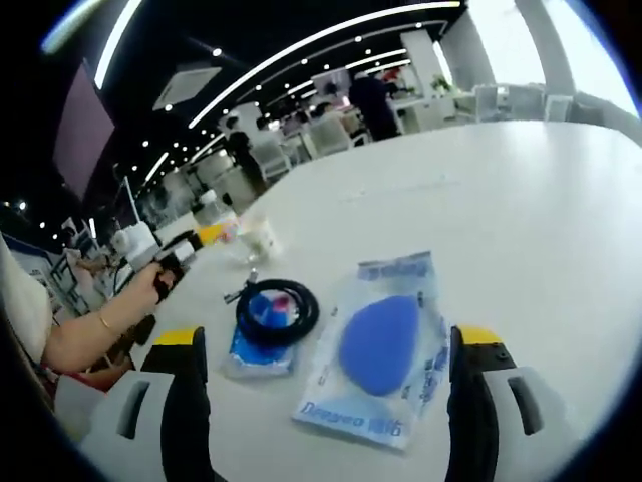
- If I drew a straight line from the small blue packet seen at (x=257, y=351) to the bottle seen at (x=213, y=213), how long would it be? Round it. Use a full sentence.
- From the small blue packet seen at (x=257, y=351) to the bottle seen at (x=213, y=213) it is 0.3 meters.
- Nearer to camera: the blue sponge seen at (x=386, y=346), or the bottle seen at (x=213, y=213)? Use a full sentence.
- Of the bottle seen at (x=213, y=213) and the blue sponge seen at (x=386, y=346), the one nearer the lens is the blue sponge.
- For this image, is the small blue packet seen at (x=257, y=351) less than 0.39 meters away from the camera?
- Yes.
